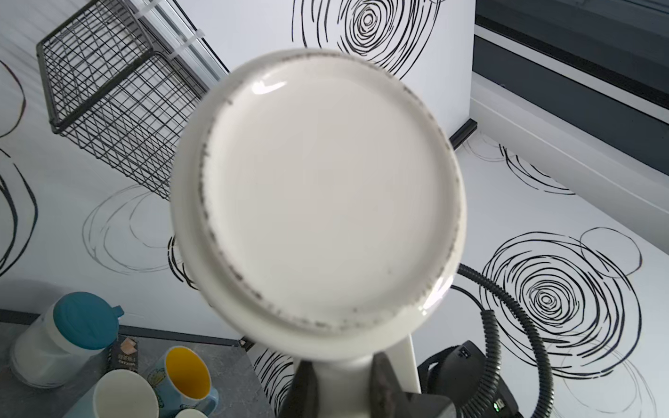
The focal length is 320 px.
is the teal lid seen at (x=88, y=320) further away than 85 cm from cam
No
Less than 50 cm from the camera: is that where the spot at pixel (x=125, y=319) is?
No
depth from camera for the spot at pixel (x=6, y=334)
Give it in cm.
43.5 cm
Work out whether the spot at pixel (x=177, y=218) or the spot at pixel (x=415, y=27) is the more distant one.
The spot at pixel (x=415, y=27)
